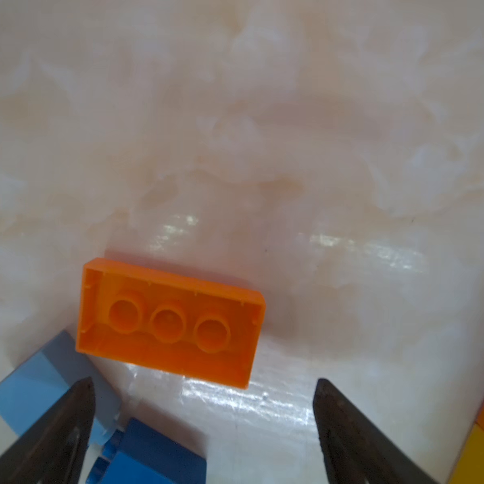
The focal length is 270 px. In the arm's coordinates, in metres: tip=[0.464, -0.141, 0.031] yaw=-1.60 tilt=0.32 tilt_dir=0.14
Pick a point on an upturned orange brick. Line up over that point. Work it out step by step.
Upturned orange brick: pixel (172, 325)
Where the gripper would land: (204, 384)
Gap right in the picture ≈ -0.013 m
Gap up in the picture ≈ 0.019 m
Picture right, in the arm's axes = (cos(yaw), sin(yaw)) = (cos(-1.60), sin(-1.60)) = (-0.029, -1.000)
Picture up, in the arm's axes = (-sin(yaw), cos(yaw)) = (1.000, -0.029)
Move = gap right × picture right + gap up × picture up = -0.013 × (-0.029, -1.000) + 0.019 × (1.000, -0.029) = (0.019, 0.012) m
New position = tip + move = (0.464, -0.141) + (0.019, 0.012) = (0.483, -0.129) m
Length of the move = √(0.019² + 0.012²) = 0.022 m
Lined up before the move (within 0.02 m)? 0.022 ≥ 0.02, so no
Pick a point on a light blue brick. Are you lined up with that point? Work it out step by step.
Light blue brick: pixel (40, 388)
Where the gripper would land: (204, 384)
Gap right in the picture ≈ -0.063 m
Gap up in the picture ≈ -0.005 m
Picture right, in the arm's axes = (cos(yaw), sin(yaw)) = (cos(-1.60), sin(-1.60)) = (-0.029, -1.000)
Picture up, in the arm's axes = (-sin(yaw), cos(yaw)) = (1.000, -0.029)
Move = gap right × picture right + gap up × picture up = -0.063 × (-0.029, -1.000) + (-0.005) × (1.000, -0.029) = (-0.003, 0.063) m
New position = tip + move = (0.464, -0.141) + (-0.003, 0.063) = (0.461, -0.078) m
Length of the move = √((-0.003)² + 0.063²) = 0.063 m
Lined up (within 0.02 m)? 0.063 ≥ 0.02, so no
